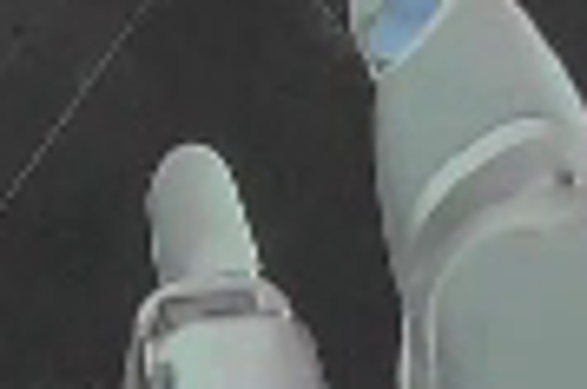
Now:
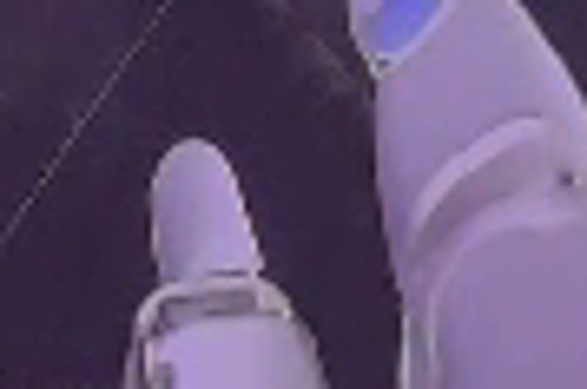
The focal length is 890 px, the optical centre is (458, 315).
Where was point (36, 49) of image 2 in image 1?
[42, 9]
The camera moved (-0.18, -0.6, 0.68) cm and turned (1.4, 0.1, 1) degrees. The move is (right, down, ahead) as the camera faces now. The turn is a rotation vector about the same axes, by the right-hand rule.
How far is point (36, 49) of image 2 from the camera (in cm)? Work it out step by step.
Same point in image 1: (42, 9)
Lens distortion: too large to triangulate
Depth ≈ 74.8 cm
